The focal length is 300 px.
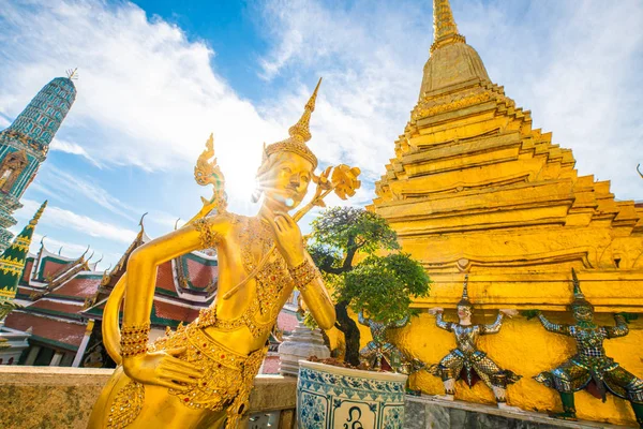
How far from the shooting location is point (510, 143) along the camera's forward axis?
24.3 ft

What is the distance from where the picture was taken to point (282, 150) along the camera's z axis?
84.1 inches

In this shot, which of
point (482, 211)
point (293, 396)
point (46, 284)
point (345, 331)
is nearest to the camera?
point (293, 396)

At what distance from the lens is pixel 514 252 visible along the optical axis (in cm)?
603

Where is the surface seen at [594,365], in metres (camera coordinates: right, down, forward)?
(3.57, 1.97, 3.97)

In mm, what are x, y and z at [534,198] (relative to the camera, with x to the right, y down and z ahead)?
(4248, -310, 6059)

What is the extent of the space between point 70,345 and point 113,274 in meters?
3.30

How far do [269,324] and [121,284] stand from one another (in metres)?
0.93

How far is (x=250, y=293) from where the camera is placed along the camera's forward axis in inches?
68.1

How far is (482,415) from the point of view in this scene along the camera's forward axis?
380 centimetres

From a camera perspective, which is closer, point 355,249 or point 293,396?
point 293,396

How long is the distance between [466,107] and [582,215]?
4.84 metres

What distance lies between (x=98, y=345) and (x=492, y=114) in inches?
536

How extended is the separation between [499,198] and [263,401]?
600 centimetres

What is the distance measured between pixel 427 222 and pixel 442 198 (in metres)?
0.64

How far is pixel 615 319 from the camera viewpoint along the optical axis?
437 centimetres

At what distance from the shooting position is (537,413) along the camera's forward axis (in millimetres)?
4234

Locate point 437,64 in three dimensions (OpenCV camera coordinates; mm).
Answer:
(4985, -6409, 13008)

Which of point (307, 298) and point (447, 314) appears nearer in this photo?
point (307, 298)

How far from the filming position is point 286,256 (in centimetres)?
172

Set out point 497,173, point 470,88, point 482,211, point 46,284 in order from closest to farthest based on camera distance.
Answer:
point 482,211 < point 497,173 < point 470,88 < point 46,284

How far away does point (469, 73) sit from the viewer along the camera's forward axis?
38.1ft

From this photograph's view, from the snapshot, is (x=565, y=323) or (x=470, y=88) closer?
(x=565, y=323)
